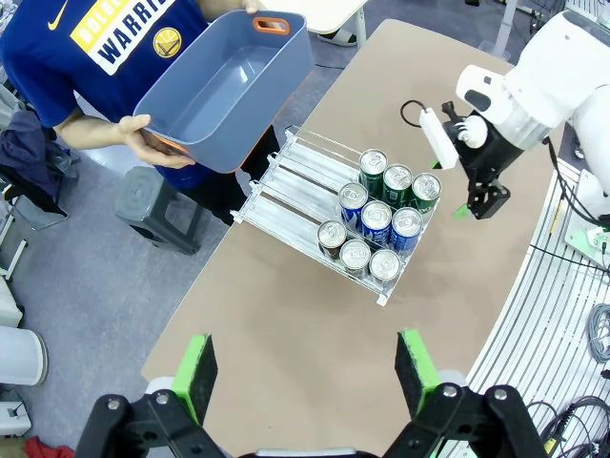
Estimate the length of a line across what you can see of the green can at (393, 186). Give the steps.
Actual span ≈ 4.6 cm
Opposite edges: (383, 186), (410, 187)
Apparent span = √((410 - 383)² + (187 - 186)²) = 27 px
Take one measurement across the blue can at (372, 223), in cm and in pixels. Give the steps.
Actual span ≈ 4.6 cm
Opposite edges: (362, 223), (390, 223)
Apparent span = 390 - 362 = 28 px
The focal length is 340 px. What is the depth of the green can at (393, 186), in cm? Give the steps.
Distance from the camera = focal length × actual span / apparent span = 340 × 4.6 / 27 = 57.9 cm
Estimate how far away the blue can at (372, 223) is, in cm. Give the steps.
Distance from the camera = focal length × actual span / apparent span = 340 × 4.6 / 28 = 55.9 cm
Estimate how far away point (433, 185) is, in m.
0.56
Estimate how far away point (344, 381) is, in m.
0.62
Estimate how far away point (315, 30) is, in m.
0.93
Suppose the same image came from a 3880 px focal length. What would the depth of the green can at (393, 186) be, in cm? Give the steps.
Distance from the camera = focal length × actual span / apparent span = 3880 × 4.6 / 27 = 661.0 cm
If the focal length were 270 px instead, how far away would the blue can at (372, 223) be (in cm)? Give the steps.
Distance from the camera = focal length × actual span / apparent span = 270 × 4.6 / 28 = 44.4 cm
